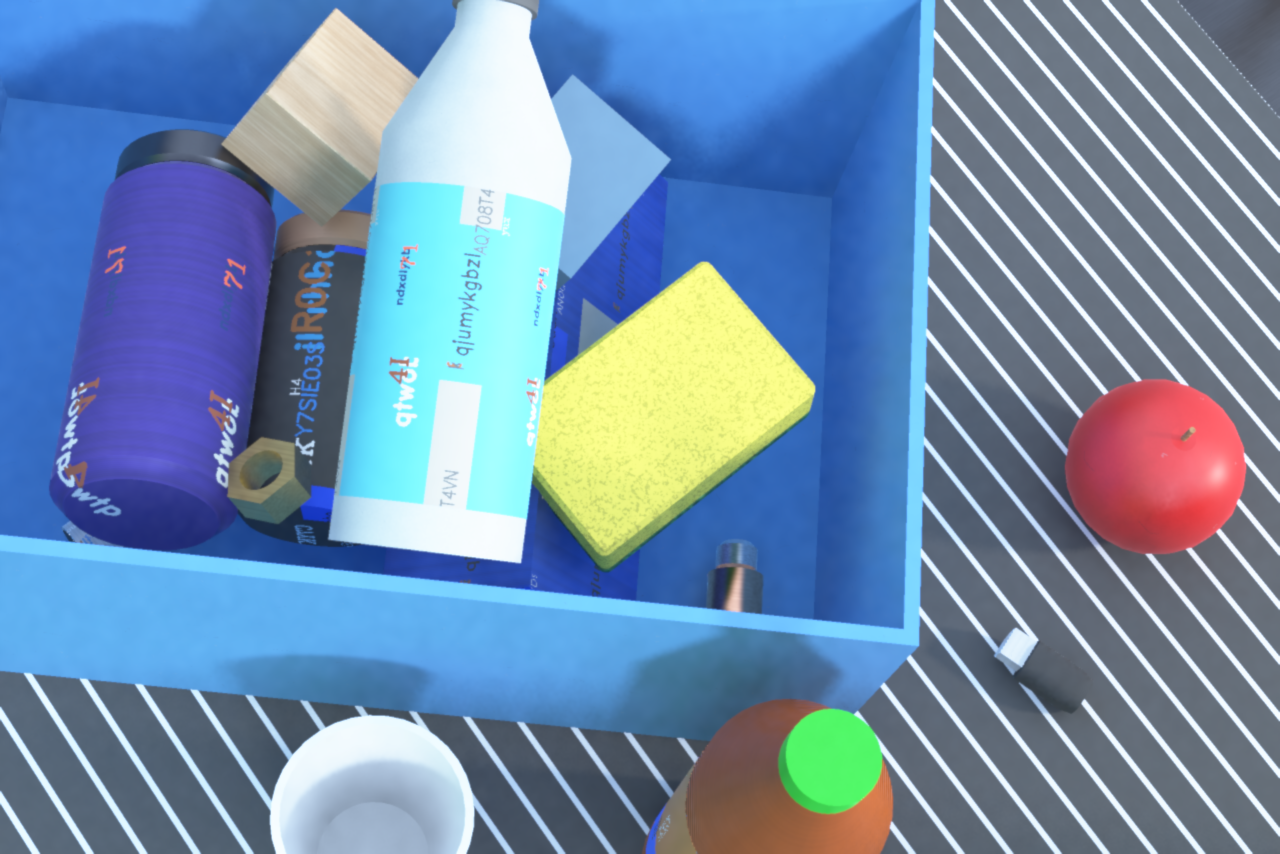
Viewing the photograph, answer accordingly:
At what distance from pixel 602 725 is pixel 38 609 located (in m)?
0.231

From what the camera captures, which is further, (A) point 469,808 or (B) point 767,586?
(B) point 767,586

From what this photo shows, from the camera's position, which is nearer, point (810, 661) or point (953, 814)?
point (810, 661)

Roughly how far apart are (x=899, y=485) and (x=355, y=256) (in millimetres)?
226

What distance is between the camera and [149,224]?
0.765 meters

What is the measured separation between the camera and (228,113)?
918 millimetres

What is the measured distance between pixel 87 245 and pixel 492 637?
29.2cm

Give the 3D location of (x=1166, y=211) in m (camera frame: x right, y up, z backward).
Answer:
(0.245, 0.100, -0.972)

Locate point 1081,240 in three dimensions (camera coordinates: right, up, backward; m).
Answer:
(0.203, 0.086, -0.961)

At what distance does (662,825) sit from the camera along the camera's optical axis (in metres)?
0.777

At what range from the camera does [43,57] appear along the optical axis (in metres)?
0.884

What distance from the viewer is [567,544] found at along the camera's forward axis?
2.589 feet

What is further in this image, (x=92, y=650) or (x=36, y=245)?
(x=36, y=245)

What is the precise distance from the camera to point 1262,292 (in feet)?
3.158

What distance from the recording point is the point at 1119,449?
858 mm

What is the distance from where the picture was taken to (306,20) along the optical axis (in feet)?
2.762

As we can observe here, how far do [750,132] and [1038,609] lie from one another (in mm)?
239
